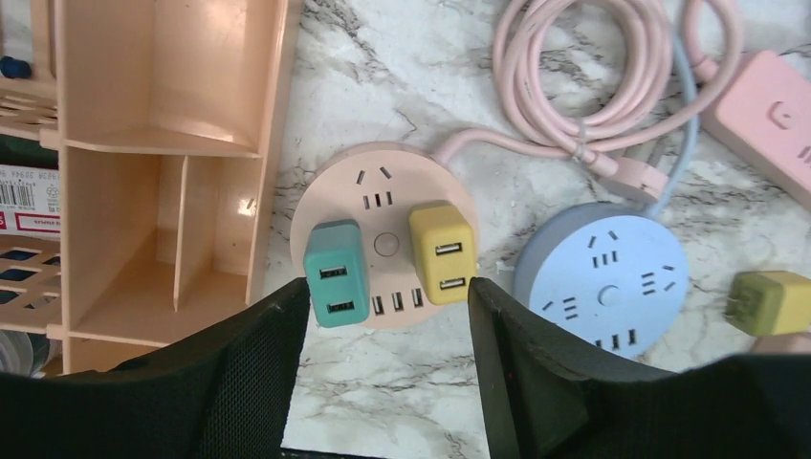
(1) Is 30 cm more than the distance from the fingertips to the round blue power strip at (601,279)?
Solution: Yep.
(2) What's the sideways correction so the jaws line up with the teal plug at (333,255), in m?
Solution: 0.026 to the left
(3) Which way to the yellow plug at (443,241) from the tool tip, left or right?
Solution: right
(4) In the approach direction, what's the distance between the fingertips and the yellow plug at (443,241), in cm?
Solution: 3.7
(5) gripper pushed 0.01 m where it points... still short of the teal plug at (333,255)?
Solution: Yep.
